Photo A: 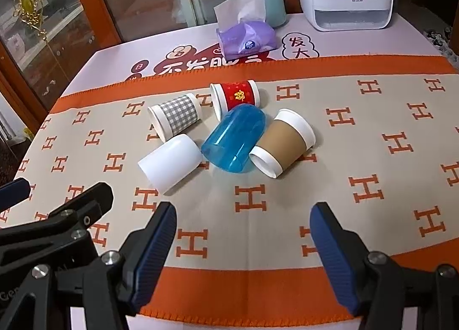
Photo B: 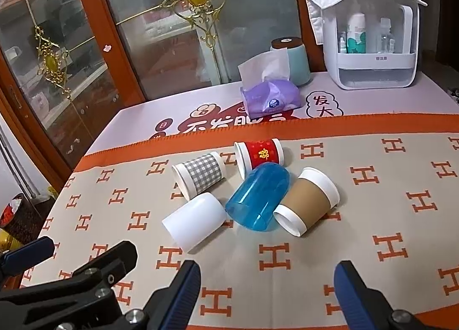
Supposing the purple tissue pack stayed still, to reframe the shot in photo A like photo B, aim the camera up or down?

Up.

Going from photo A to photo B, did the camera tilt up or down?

Up.

